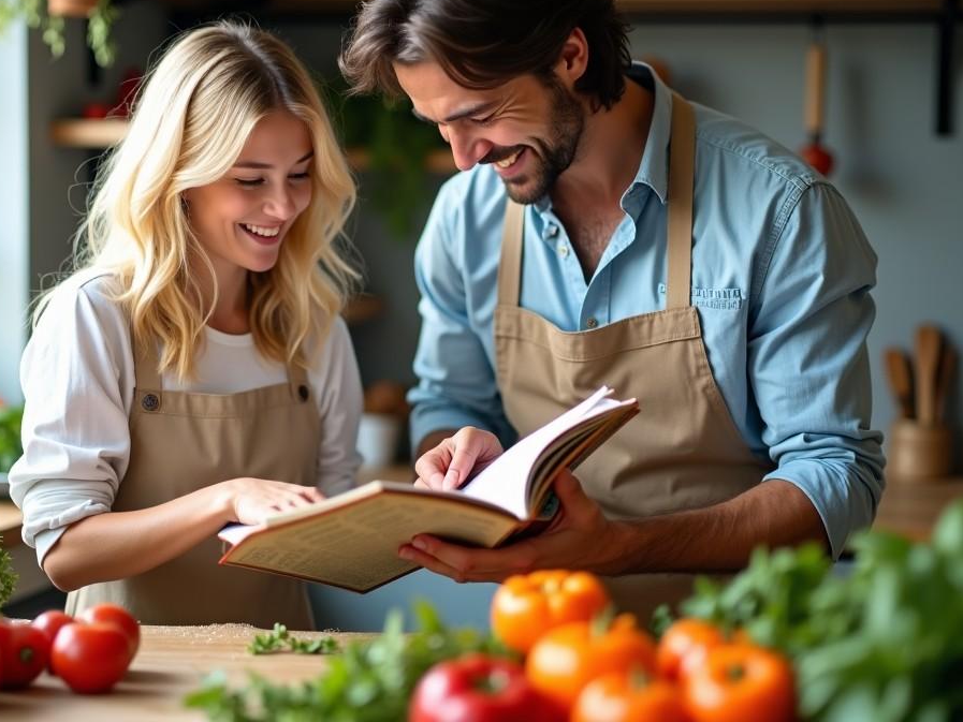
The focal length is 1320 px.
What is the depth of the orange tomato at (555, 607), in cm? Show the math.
Endpoints: (493, 634), (600, 580)
Actual size ≈ 9.9 cm
Apparent size = √((600 - 493)² + (634 - 580)²) = 120 px
Distance = focal length · actual size / apparent size = 1320 · 9.9 / 120 = 108.9 cm
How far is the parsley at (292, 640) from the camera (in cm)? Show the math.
Endpoints: (248, 645), (339, 645)
Actual size ≈ 9.3 cm
Apparent size = 339 - 248 = 91 px
Distance = focal length · actual size / apparent size = 1320 · 9.3 / 91 = 134.9 cm
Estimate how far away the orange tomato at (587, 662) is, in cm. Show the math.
Endpoints: (532, 684), (644, 631)
Actual size ≈ 9.0 cm
Apparent size = √((644 - 532)² + (684 - 631)²) = 124 px
Distance = focal length · actual size / apparent size = 1320 · 9.0 / 124 = 95.8 cm
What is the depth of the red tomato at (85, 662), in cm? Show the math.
Endpoints: (50, 657), (130, 657)
Actual size ≈ 7.3 cm
Apparent size = 130 - 50 = 80 px
Distance = focal length · actual size / apparent size = 1320 · 7.3 / 80 = 120.5 cm
